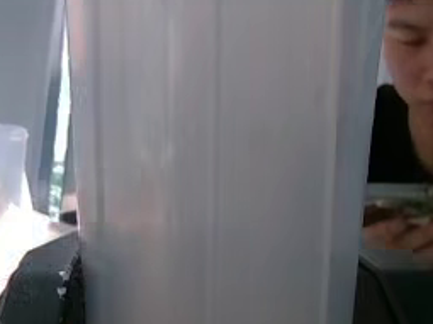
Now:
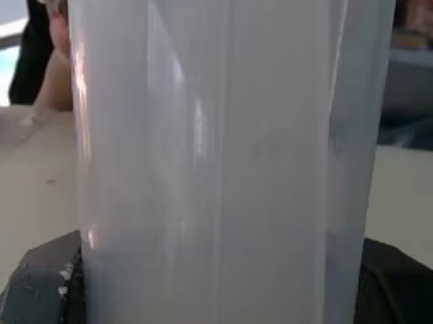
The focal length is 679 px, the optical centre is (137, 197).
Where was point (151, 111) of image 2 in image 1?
moved
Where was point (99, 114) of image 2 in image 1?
moved
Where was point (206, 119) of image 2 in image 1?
moved
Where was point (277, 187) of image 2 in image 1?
moved
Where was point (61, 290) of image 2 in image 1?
on the gripper
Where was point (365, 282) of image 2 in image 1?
on the gripper
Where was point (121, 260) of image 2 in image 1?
moved
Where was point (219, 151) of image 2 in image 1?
moved
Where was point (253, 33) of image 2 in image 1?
moved
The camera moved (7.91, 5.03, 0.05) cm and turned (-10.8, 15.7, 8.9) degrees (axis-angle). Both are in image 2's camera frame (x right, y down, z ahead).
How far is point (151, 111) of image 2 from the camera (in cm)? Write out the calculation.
Same point in image 1: it moved, so can't triangulate
Estimated depth ≈ 7.1 cm
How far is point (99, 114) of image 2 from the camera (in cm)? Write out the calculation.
Same point in image 1: it moved, so can't triangulate
Estimated depth ≈ 7.7 cm
